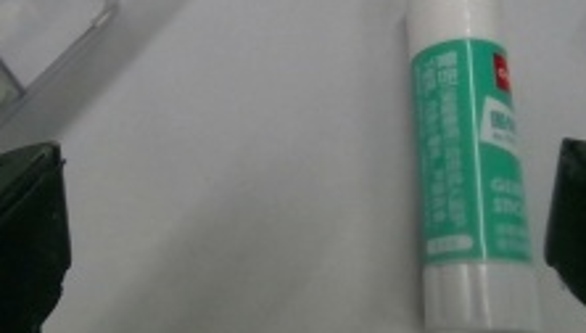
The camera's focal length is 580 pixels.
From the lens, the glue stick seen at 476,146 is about 5.6 inches away.
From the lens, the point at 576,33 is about 7.4 inches away.
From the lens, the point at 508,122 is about 5.8 inches away.
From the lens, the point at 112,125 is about 6.3 inches away.
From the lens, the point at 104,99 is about 6.4 inches away.
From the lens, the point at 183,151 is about 6.3 inches away.
